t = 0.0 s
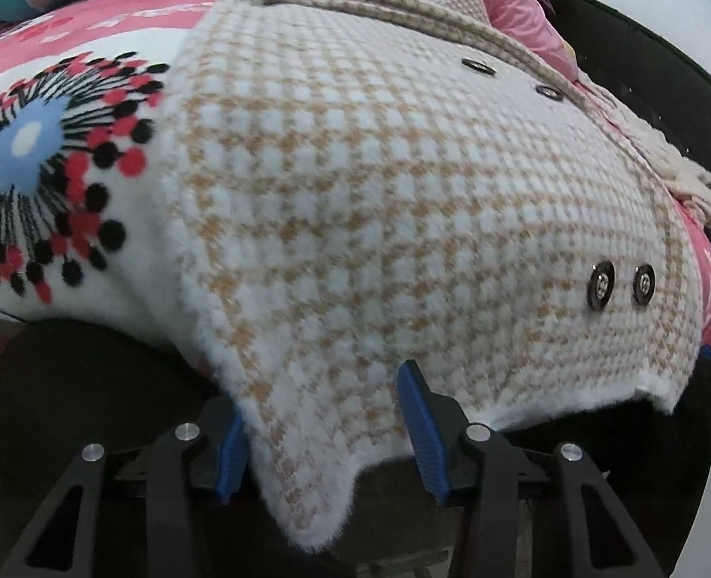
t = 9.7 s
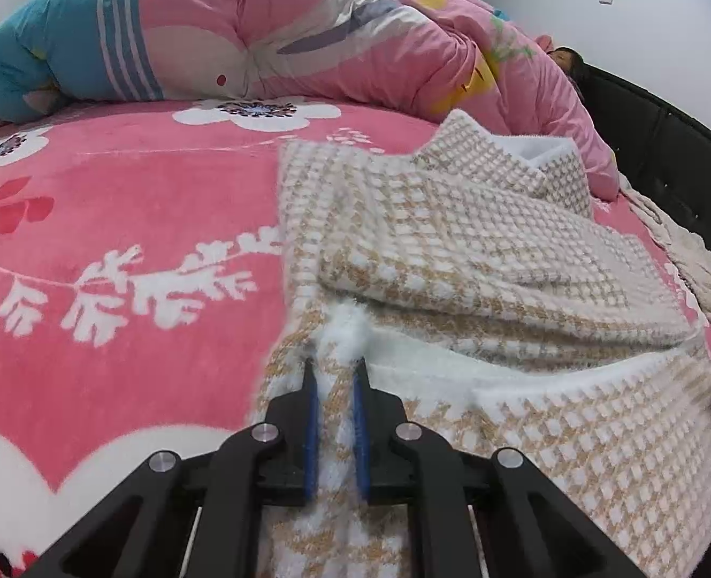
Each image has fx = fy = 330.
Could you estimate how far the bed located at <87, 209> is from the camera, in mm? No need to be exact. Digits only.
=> 174
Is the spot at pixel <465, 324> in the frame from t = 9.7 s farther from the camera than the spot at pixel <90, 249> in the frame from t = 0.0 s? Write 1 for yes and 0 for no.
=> 1
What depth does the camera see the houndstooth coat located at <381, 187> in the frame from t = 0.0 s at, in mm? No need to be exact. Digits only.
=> 103
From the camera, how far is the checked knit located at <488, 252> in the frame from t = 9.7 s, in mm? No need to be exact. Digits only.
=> 188
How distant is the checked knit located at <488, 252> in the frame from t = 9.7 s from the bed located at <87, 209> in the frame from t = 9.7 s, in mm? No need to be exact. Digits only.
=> 275
